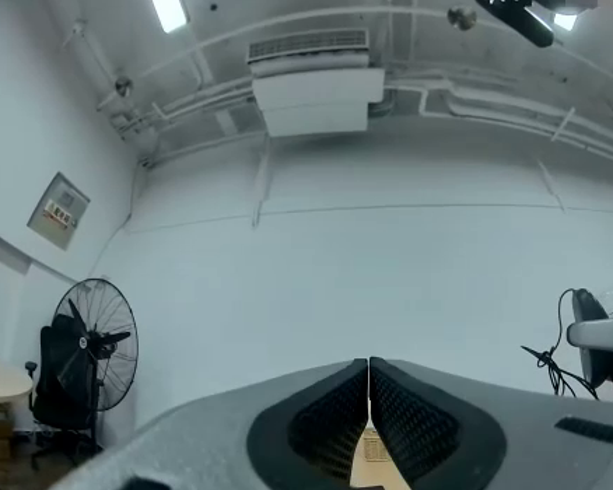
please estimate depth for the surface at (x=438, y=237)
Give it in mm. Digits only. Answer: 1181
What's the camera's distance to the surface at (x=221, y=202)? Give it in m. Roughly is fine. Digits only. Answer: 1.80
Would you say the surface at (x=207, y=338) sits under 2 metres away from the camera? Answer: yep
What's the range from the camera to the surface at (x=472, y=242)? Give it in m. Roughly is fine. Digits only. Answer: 1.10
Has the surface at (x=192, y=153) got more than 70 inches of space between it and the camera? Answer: yep
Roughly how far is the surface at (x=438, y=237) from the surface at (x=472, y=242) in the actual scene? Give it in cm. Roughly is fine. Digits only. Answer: 24
